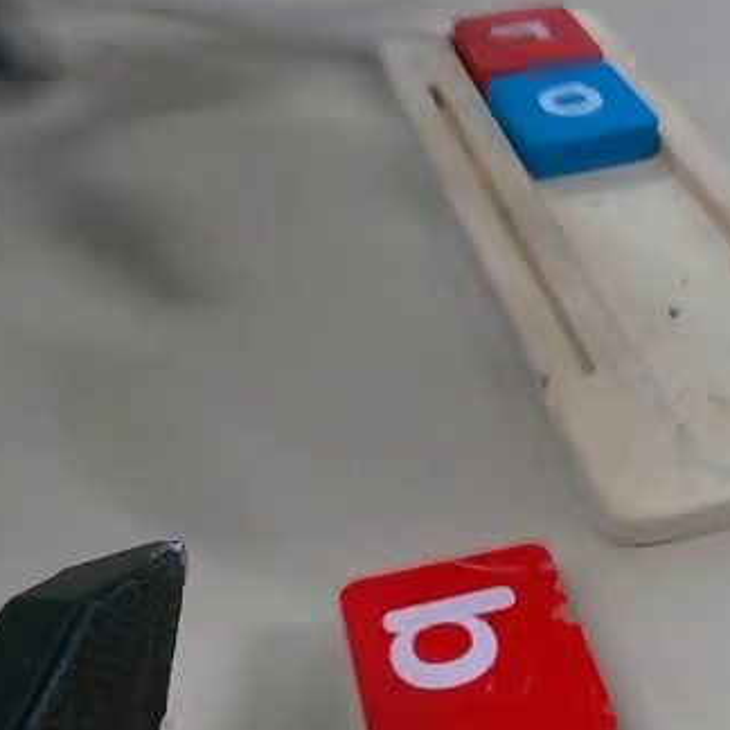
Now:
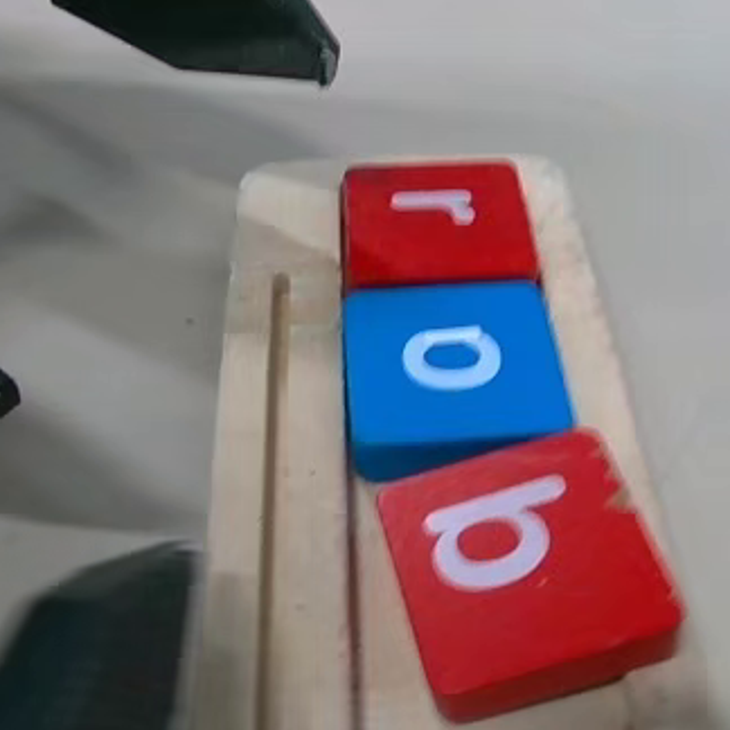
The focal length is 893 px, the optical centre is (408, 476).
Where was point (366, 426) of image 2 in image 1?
[536, 130]
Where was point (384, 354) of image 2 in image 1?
[526, 103]
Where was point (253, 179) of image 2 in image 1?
[389, 43]
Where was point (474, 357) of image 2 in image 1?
[584, 98]
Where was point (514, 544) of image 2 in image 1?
moved
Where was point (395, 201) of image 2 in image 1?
[493, 32]
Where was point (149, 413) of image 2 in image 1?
[374, 170]
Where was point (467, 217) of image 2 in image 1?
[545, 34]
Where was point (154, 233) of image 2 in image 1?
[326, 85]
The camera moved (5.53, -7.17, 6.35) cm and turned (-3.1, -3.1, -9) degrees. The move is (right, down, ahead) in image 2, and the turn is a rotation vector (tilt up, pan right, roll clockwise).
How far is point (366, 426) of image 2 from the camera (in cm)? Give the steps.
Same point in image 1: (536, 130)
Lens distortion: small
With the camera's turn undone = (536, 130) rotated by (3.1, 3.1, 9) degrees = (647, 98)
Shift in y = 98 − 426 = -328 px
Pixels from centre = 98 − 476 = -378 px
Depth = (focal length × move down − pixels from centre × move ahead) / shift = (893 × (-7.17) − (-378) × 6.35) / (-328) = (-6402.81 − (-2400.3)) / (-328) = -4002.51 / (-328) = 12.2 cm
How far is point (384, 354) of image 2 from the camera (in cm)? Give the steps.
Same point in image 1: (526, 103)
Lens distortion: small
With the camera's turn undone = (526, 103) rotated by (3.1, 3.1, 9) degrees = (642, 69)
Shift in y = 69 − 354 = -285 px
Pixels from centre = 69 − 476 = -407 px
Depth = (focal length × move down − pixels from centre × move ahead) / shift = (893 × (-7.17) − (-407) × 6.35) / (-285) = (-6402.81 − (-2584.45)) / (-285) = -3818.36 / (-285) = 13.4 cm
